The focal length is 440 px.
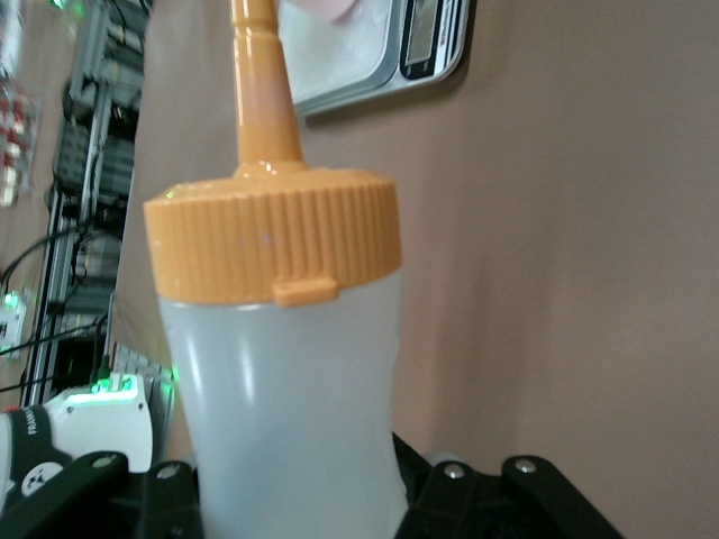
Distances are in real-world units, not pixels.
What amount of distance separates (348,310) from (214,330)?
0.025 metres

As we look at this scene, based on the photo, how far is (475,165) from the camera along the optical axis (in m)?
0.292

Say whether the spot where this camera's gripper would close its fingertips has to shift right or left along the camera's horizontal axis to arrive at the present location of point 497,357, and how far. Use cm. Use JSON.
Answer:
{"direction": "right", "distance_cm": 9.3}

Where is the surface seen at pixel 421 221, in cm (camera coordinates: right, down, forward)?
(4.3, -3.6, 31.6)

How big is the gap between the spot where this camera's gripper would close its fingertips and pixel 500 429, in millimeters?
136

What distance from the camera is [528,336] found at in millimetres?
254

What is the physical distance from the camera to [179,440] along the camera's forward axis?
0.518 meters

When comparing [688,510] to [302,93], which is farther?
[302,93]

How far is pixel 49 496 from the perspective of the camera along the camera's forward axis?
9.8 centimetres

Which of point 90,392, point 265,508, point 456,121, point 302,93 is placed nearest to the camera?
point 265,508

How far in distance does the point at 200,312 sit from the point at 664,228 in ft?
0.749

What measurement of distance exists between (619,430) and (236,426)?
209 mm

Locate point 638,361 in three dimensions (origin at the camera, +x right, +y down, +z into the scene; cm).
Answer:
(13.8, 4.5, 21.5)

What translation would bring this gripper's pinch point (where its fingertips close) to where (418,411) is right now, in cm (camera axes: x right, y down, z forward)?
(4.9, 3.6, 13.3)

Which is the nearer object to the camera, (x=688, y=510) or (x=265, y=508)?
(x=265, y=508)

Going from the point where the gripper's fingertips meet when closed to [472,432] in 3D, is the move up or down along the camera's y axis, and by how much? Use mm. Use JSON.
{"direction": "down", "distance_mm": 41}

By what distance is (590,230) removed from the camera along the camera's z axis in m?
0.239

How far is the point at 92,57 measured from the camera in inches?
49.54

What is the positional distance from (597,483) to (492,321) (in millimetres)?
100

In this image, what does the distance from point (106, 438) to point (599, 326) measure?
55.0cm

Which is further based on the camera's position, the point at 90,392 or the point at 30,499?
the point at 90,392

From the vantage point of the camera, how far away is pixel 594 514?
0.090 m

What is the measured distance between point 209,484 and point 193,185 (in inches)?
2.50

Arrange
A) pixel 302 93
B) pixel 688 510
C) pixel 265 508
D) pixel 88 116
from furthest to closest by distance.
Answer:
pixel 88 116 > pixel 302 93 > pixel 688 510 > pixel 265 508

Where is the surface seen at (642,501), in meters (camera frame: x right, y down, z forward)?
(0.134, 0.110, 0.207)

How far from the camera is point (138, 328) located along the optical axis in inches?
25.07

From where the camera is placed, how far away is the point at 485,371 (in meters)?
0.269
